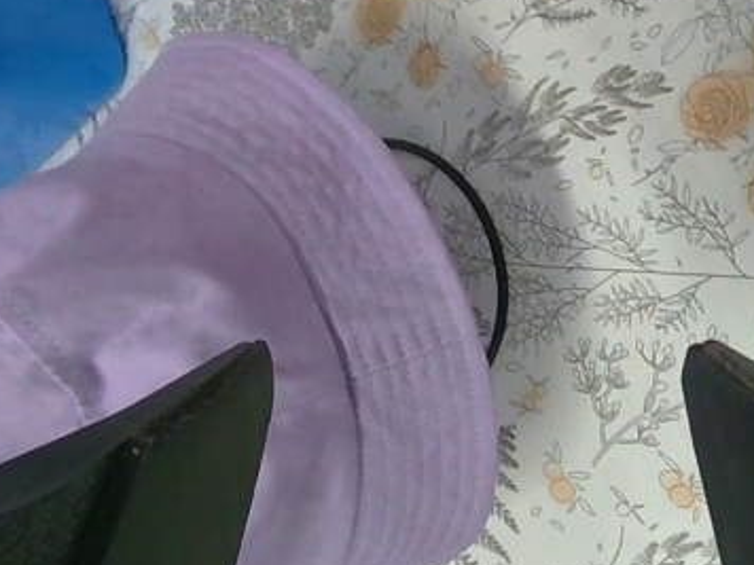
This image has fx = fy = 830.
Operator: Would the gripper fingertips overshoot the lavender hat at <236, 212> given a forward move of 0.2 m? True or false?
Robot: true
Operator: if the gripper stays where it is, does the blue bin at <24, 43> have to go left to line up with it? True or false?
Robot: false
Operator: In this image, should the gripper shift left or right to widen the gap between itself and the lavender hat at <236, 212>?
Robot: right
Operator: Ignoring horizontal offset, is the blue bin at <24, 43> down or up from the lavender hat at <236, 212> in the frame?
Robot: up
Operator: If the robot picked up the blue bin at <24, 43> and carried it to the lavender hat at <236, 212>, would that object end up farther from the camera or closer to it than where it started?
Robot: closer
